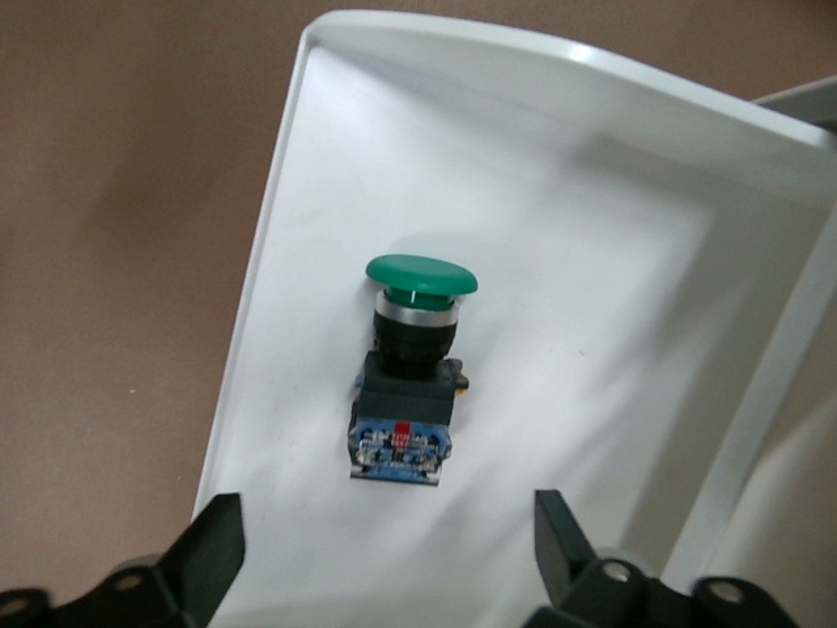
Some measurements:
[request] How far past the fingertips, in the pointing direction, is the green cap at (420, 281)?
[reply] ~24 mm
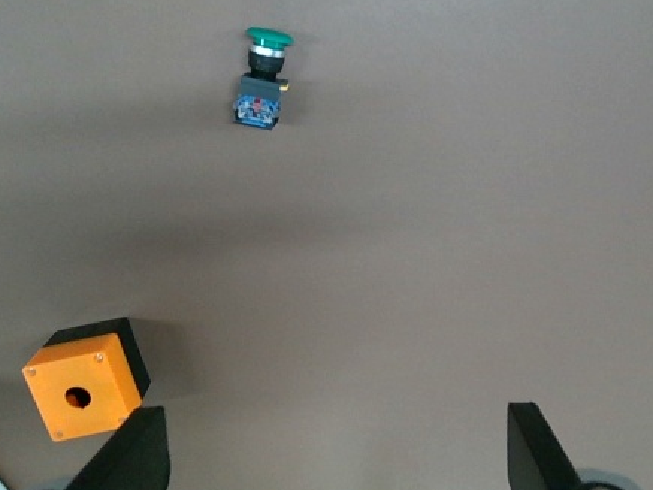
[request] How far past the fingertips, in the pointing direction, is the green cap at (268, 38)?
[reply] ~323 mm
